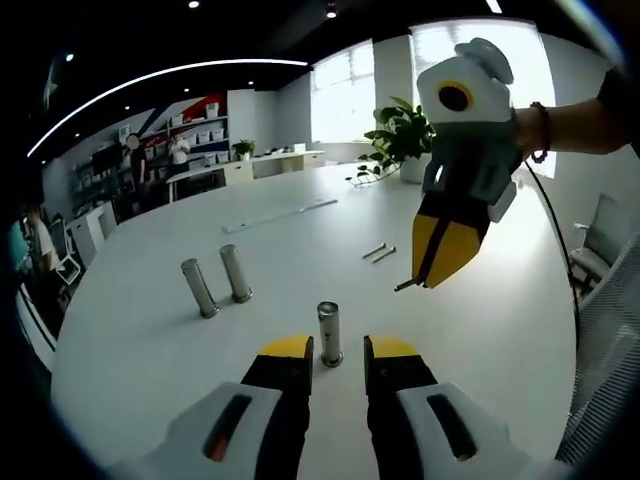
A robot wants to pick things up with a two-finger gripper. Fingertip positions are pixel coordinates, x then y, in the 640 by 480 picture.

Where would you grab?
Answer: [[218, 278], [251, 267]]

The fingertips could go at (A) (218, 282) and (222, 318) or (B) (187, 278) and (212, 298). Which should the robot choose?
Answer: B

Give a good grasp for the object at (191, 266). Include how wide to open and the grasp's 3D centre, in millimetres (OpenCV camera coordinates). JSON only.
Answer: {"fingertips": [[182, 295], [214, 280]], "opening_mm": 41, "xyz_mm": [-142, 46, 187]}

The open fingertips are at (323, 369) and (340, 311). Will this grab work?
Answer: Yes

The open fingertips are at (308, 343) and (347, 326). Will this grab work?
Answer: Yes

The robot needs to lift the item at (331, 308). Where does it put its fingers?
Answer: [[310, 326], [350, 348]]

